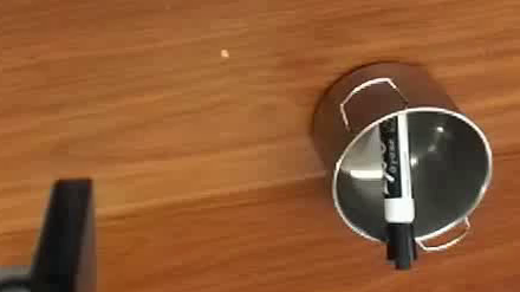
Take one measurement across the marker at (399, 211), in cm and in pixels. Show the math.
Real size ≈ 9.5 cm
Edge pixels: (393, 118), (403, 269)
Size in pixels = √((403 − 393)² + (269 − 118)²) = 151 px
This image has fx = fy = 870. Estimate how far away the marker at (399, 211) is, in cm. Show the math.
Distance from the camera = focal length × real size / size in pixels = 870 × 9.5 / 151 = 54.7 cm
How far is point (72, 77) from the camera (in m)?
0.552
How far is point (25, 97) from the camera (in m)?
0.556
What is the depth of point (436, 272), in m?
0.664
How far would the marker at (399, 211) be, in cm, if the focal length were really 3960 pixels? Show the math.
Distance from the camera = focal length × real size / size in pixels = 3960 × 9.5 / 151 = 249.1 cm
